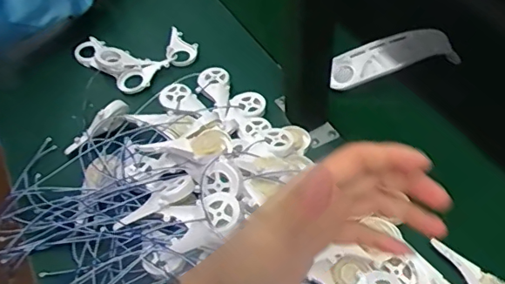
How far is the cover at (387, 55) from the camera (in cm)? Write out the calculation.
Endpoints: (330, 71), (450, 43)
True size ≈ 17.2 cm
Size in the image = √((450 - 330)² + (71 - 43)²) = 123 px
Focal length ≈ 500 px
Depth = focal length × true size / size in the image = 500 × 17.2 / 123 = 69.9 cm
